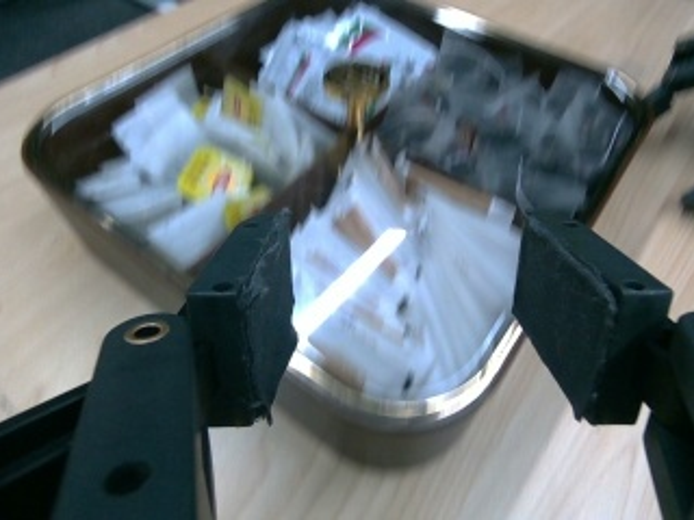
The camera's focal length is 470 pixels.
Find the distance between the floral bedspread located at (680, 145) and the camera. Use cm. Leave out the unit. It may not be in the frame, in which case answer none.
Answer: none
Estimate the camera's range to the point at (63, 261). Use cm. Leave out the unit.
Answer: 26.9
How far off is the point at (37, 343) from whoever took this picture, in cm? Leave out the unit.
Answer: 23.9
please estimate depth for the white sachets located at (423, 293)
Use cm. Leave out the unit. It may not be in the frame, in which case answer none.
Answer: 19.7
